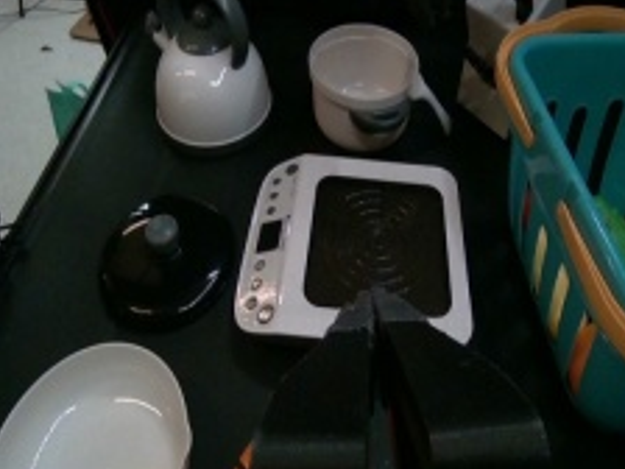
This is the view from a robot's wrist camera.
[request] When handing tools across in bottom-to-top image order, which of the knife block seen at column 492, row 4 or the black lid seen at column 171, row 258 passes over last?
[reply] the knife block
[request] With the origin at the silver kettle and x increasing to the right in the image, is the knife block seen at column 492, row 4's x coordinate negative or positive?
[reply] positive
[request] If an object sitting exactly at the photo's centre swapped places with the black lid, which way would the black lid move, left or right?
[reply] right
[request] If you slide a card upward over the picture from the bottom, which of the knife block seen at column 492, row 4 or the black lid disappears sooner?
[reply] the black lid
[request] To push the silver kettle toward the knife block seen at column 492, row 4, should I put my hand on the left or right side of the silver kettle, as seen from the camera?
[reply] left
